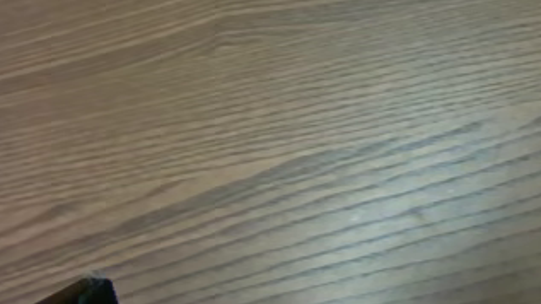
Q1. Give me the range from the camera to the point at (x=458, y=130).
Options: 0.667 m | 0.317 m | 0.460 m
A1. 0.317 m

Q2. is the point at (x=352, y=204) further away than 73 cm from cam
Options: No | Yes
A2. No

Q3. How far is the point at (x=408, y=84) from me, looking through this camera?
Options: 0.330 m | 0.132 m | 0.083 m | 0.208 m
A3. 0.330 m

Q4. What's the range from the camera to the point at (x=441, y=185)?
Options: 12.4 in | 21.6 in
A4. 12.4 in

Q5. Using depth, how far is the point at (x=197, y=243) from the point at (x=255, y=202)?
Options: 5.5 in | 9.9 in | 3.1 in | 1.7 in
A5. 1.7 in

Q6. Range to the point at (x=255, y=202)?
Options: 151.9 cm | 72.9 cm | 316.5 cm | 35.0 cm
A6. 35.0 cm

